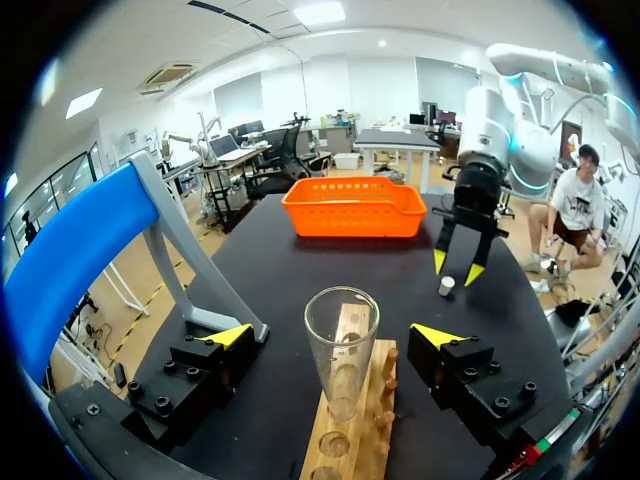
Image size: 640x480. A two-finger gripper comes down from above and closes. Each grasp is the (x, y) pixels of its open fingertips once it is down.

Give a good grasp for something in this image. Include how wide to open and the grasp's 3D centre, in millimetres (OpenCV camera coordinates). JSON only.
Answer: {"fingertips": [[433, 285], [456, 294]], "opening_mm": 43, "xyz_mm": [184, 64, 302]}

